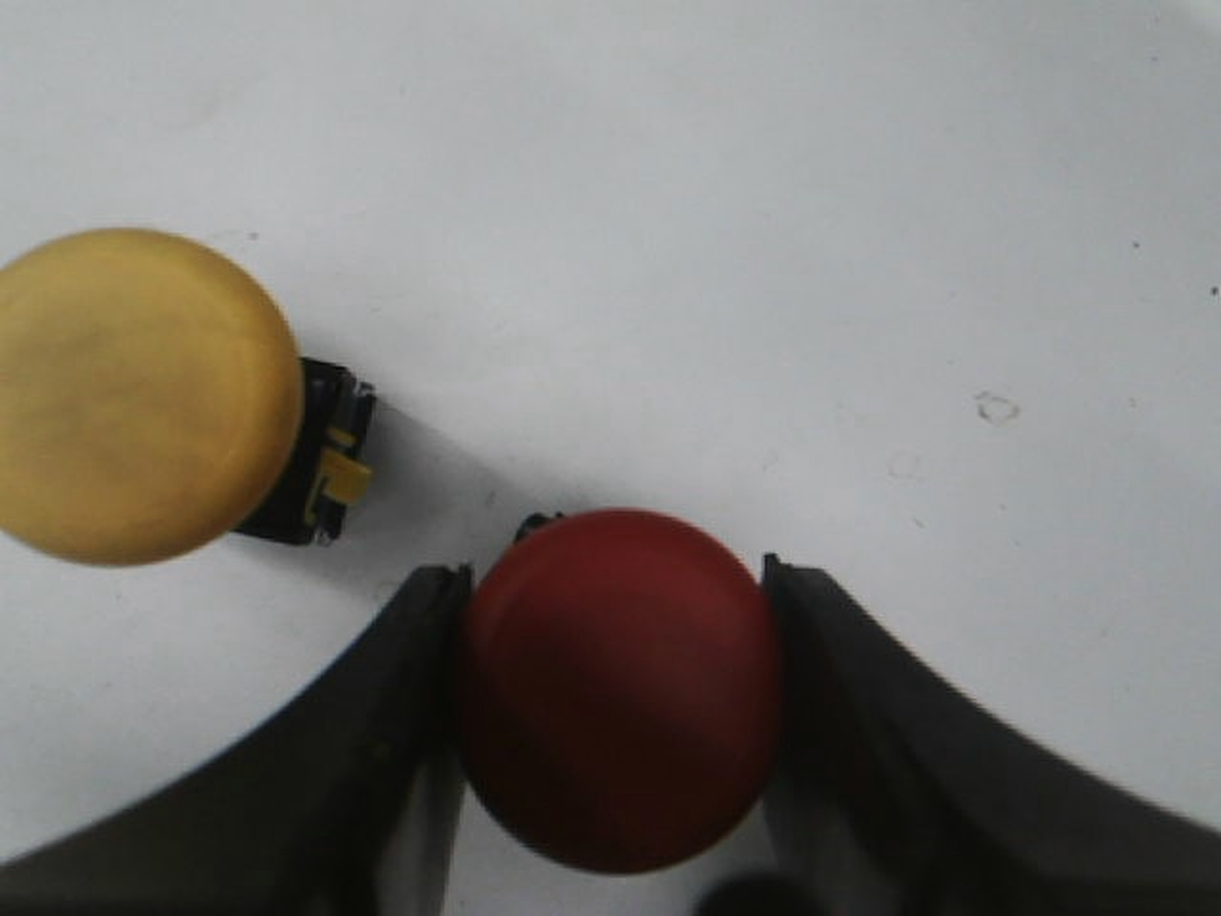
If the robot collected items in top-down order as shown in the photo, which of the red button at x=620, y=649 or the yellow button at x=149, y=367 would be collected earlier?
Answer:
The yellow button.
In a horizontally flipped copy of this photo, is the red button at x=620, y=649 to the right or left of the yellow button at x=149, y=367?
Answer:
Left.
